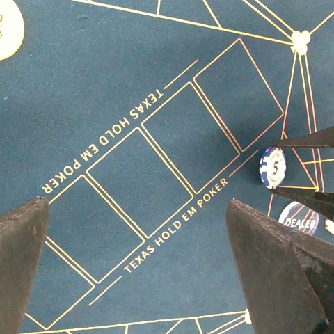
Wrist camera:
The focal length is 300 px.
the DEALER button at [298, 217] distance along gripper axis ... 0.088 metres.
L/R of the DEALER button at [298, 217] w.r.t. gripper ... Right.
